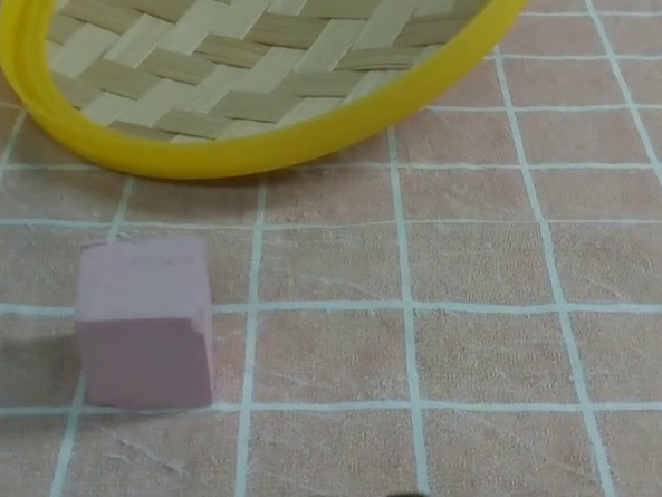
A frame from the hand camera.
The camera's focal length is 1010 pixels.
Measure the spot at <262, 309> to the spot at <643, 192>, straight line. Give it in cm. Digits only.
14.7

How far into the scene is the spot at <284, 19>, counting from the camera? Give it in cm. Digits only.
42.8

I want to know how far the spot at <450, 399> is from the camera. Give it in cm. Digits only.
28.8

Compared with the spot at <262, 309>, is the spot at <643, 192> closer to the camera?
no

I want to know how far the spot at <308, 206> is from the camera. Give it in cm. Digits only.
36.1

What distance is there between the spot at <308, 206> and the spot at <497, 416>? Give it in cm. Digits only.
11.4

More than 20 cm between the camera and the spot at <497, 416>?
yes

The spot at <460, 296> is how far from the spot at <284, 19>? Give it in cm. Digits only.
16.5

